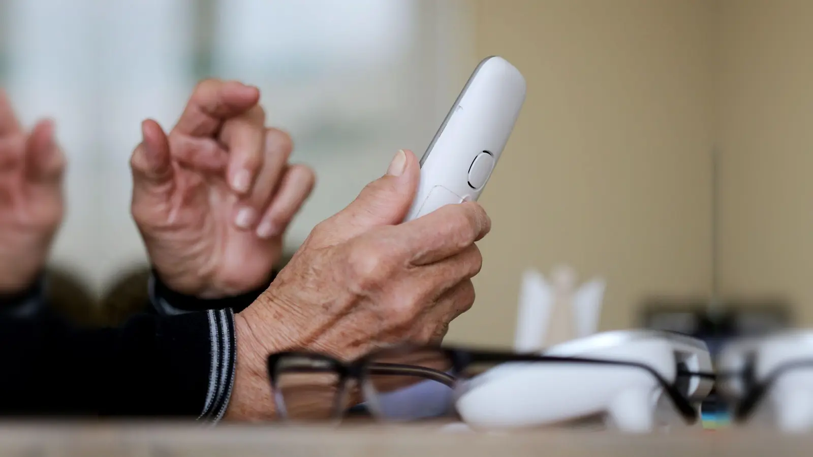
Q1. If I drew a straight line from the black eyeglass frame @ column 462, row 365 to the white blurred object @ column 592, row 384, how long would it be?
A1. approx. 71 millimeters

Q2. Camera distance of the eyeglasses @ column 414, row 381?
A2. approx. 551 millimeters

